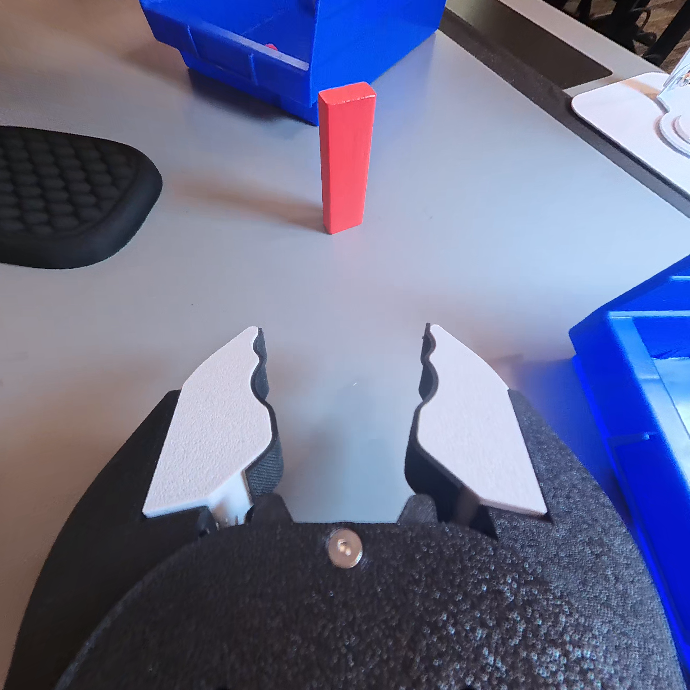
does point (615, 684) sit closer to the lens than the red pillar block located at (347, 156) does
yes
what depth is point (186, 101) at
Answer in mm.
302
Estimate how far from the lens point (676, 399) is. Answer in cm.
18.4
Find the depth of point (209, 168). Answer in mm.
262
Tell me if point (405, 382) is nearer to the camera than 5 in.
no
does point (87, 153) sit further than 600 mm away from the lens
no
